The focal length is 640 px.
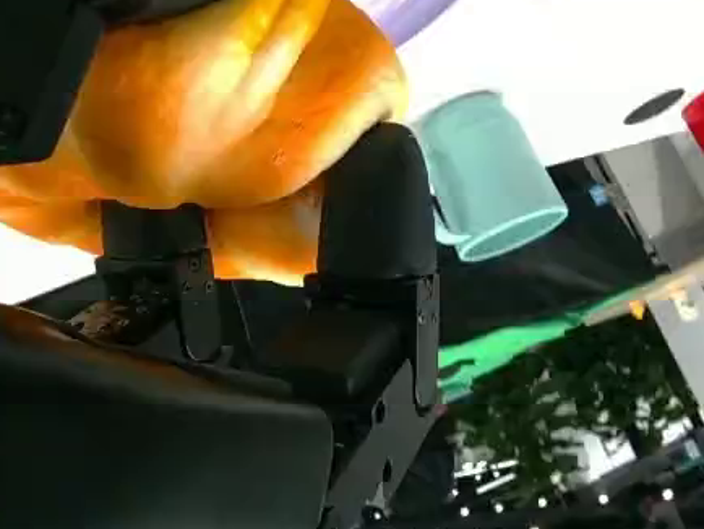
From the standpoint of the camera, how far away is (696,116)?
1.961 feet

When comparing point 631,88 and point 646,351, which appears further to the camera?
point 646,351

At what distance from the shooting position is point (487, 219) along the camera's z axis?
0.398 m

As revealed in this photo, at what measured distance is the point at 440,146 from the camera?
422mm

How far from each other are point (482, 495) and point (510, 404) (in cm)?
66.9

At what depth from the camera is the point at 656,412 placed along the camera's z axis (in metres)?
4.278

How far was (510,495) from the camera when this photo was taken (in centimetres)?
445.8

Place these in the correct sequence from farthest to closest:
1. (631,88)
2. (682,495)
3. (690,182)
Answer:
(682,495), (690,182), (631,88)

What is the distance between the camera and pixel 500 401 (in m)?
4.518

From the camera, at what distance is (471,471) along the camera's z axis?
4538mm

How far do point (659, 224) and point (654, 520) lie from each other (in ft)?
10.035

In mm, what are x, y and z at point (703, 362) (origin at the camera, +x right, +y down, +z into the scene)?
(1253, 351, 2276)

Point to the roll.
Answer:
[213,104]

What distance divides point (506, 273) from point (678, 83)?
19.07 inches

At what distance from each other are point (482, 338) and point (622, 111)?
47.5 centimetres

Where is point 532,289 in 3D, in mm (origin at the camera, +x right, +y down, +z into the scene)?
(282, 39, 999)

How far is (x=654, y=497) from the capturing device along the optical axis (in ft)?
13.961

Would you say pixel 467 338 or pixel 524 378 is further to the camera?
pixel 524 378
